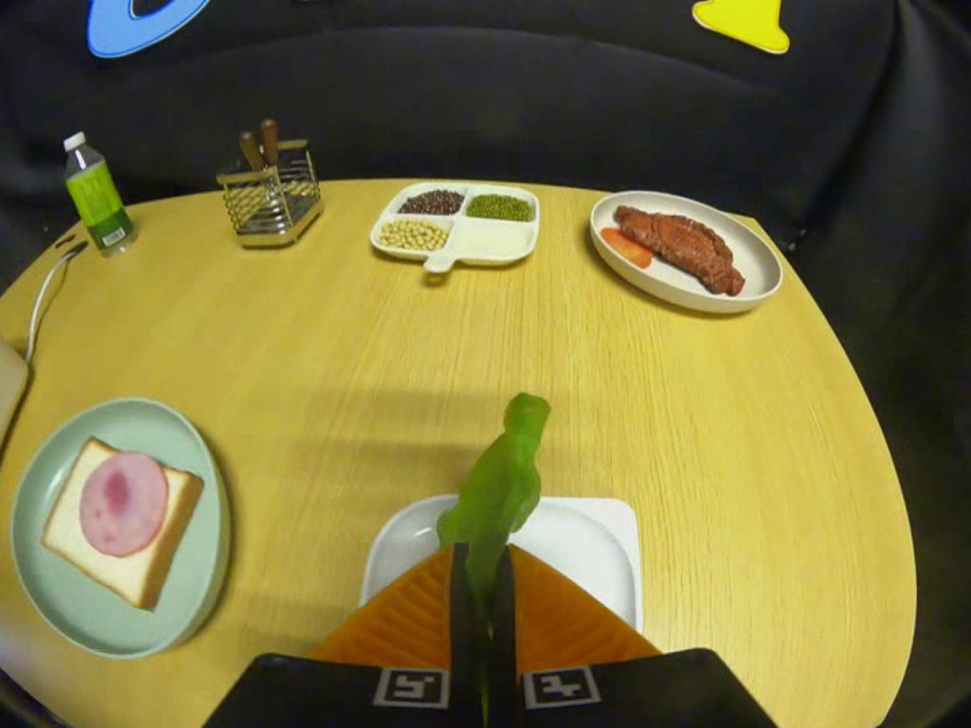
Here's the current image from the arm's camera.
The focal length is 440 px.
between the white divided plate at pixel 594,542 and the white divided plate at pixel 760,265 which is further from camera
white divided plate at pixel 760,265
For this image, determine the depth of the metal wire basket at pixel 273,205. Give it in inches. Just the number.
15.5
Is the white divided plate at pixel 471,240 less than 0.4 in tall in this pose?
no
